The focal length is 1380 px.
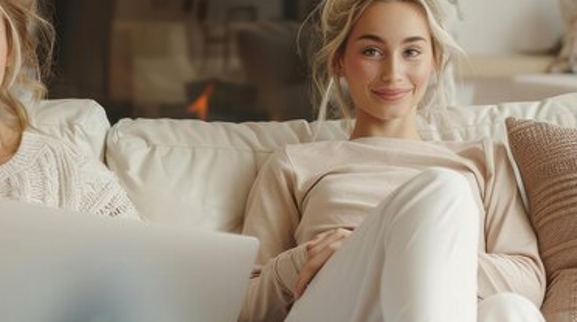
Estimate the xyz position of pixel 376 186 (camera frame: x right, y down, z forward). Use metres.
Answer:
(0.14, 0.04, 2.15)

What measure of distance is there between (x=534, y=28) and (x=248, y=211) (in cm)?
285

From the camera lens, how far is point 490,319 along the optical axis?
1826 millimetres

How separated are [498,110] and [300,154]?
41 cm

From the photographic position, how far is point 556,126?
7.26 ft

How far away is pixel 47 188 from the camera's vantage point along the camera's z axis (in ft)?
6.75

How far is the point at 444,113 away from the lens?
2.41 meters

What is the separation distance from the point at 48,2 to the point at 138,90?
16.7 inches

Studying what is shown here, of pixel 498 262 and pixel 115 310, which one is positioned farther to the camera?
pixel 498 262

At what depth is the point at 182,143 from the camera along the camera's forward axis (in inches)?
91.4

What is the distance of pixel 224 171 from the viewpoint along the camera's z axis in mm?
2283

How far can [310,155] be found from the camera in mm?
2234

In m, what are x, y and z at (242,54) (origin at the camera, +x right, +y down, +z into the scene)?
(-0.15, -0.36, 4.63)

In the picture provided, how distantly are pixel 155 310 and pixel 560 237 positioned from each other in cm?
72

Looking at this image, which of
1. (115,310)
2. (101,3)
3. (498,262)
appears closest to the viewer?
(115,310)

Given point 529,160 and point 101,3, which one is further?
point 101,3

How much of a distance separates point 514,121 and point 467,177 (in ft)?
0.45

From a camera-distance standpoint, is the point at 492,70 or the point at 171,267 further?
the point at 492,70

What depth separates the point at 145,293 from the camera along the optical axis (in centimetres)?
164

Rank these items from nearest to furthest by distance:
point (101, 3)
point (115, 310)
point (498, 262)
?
point (115, 310) < point (498, 262) < point (101, 3)

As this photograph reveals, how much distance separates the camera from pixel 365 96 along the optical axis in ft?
7.38

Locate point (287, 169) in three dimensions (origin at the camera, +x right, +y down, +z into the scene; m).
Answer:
(0.00, 0.01, 2.20)

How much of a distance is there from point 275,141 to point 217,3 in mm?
2305
